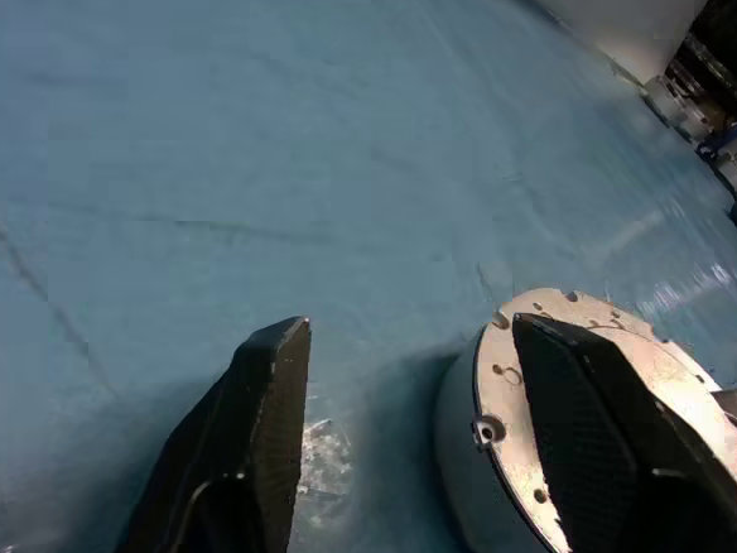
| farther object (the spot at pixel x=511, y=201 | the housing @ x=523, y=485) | The spot at pixel x=511, y=201 |
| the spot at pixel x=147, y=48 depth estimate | 17.8 centimeters |
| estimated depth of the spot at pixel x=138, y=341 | 11.7 centimeters |
